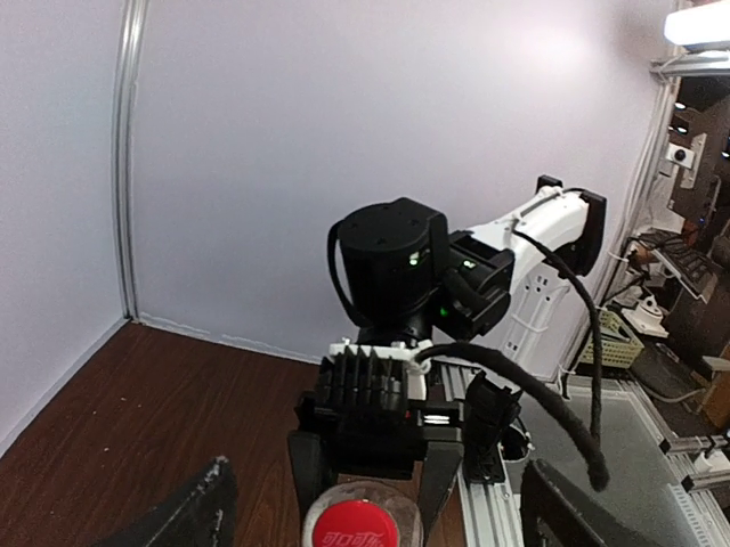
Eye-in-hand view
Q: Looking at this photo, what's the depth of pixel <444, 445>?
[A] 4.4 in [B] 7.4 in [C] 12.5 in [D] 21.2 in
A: B
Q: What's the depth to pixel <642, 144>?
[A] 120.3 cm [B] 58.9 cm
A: B
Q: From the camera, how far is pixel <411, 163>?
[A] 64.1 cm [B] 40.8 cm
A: A
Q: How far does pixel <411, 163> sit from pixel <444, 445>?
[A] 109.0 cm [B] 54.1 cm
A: B
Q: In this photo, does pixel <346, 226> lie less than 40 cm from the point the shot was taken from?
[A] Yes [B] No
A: A
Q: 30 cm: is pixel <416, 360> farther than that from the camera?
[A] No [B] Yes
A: A
